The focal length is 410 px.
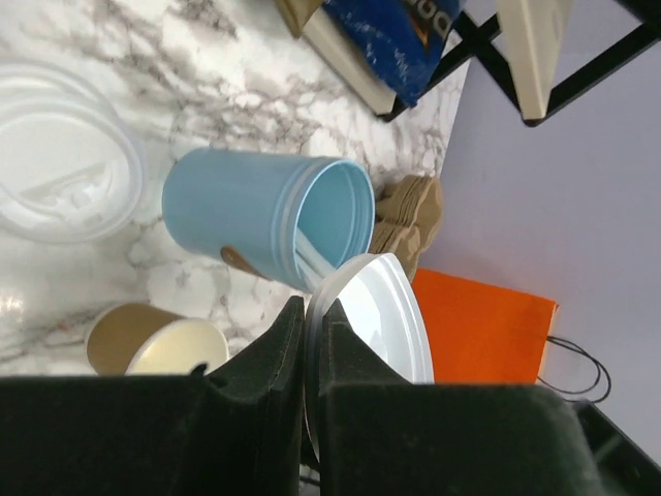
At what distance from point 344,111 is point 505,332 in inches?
17.50

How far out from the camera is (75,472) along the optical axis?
2.9 centimetres

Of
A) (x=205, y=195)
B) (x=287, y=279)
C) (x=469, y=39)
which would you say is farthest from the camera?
(x=469, y=39)

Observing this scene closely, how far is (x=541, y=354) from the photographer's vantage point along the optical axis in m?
0.641

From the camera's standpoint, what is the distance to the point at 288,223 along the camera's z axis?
271 millimetres

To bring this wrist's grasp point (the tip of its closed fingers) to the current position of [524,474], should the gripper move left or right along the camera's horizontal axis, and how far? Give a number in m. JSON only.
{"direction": "right", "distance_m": 0.020}

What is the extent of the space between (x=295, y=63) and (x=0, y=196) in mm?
324

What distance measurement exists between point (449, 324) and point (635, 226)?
13.92 inches

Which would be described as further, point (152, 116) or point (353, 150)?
point (353, 150)

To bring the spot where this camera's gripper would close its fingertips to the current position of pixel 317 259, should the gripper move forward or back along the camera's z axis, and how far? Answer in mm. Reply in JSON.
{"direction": "forward", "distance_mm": 159}

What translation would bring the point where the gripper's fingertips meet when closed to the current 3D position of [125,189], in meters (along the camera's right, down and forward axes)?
(-0.130, -0.060, 0.115)

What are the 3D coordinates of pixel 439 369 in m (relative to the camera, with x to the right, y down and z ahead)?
(0.190, 0.208, 0.720)

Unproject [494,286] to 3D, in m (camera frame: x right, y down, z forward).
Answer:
(0.279, 0.059, 0.700)

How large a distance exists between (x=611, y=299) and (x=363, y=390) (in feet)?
2.634

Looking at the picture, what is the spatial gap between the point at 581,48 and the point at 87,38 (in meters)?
0.719

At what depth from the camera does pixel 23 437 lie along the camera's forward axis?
0.102ft

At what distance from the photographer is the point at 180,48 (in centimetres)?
34.1

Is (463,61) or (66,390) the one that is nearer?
(66,390)

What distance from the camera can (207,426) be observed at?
3.6cm

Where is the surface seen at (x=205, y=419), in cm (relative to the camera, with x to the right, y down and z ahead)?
(-1.1, 1.5, 3.5)

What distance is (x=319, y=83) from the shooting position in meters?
0.489

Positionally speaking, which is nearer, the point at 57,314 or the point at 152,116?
the point at 57,314

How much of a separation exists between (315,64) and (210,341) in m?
0.342

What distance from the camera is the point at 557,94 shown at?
47.2cm

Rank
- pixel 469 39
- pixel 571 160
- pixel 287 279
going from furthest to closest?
pixel 571 160 > pixel 469 39 > pixel 287 279

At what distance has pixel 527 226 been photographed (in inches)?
30.34

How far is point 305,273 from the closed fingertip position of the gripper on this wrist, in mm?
140
